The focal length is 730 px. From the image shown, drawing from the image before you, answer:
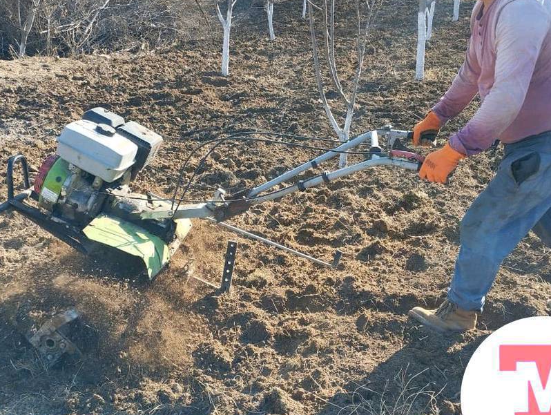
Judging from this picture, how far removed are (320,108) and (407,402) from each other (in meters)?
4.15

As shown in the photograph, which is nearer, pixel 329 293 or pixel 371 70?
pixel 329 293

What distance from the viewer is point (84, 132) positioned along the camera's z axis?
153 inches

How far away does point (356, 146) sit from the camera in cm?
462

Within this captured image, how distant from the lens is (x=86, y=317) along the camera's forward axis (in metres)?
4.05

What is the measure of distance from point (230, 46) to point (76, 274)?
223 inches

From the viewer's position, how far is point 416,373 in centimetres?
374

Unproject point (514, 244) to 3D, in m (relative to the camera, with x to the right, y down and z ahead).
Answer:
(1.19, 0.19, 3.66)

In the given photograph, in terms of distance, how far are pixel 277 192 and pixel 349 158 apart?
2.12 m

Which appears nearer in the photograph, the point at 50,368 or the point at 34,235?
the point at 50,368

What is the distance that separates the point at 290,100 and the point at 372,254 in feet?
10.0

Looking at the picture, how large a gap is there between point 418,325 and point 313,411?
33.9 inches

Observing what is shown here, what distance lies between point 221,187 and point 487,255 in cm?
266

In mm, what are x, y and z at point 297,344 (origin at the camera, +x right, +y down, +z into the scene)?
(119, 756, 4015)

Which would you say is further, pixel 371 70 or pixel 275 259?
pixel 371 70

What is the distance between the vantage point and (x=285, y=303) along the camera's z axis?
14.2 feet

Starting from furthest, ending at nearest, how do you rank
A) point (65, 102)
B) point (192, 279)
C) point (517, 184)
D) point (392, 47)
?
point (392, 47) → point (65, 102) → point (192, 279) → point (517, 184)

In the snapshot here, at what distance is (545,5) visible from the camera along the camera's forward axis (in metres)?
3.16

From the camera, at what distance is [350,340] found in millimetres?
3998

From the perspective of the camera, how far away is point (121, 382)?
12.3 feet

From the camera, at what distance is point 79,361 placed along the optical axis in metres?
3.87

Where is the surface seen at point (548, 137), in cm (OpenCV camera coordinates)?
(128, -33, 344)

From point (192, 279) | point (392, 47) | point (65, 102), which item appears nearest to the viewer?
point (192, 279)
